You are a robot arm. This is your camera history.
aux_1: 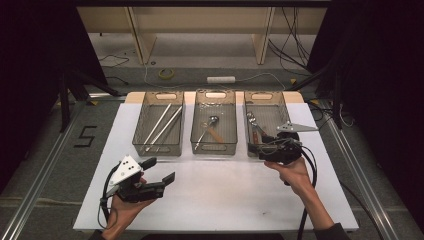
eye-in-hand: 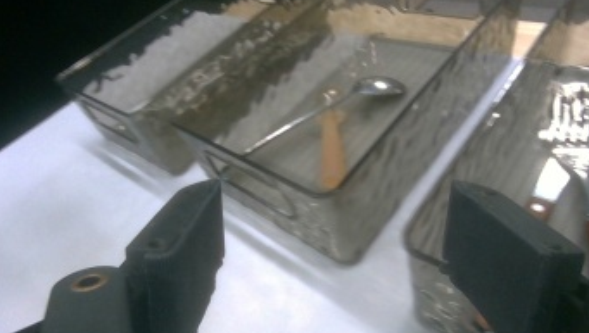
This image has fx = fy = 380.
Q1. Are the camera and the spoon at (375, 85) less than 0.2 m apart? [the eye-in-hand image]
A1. no

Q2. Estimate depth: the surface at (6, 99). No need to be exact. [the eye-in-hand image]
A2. around 0.51 m

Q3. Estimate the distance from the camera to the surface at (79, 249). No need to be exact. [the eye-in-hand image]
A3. around 0.32 m

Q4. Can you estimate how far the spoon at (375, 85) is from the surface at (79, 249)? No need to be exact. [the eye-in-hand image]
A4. around 0.29 m

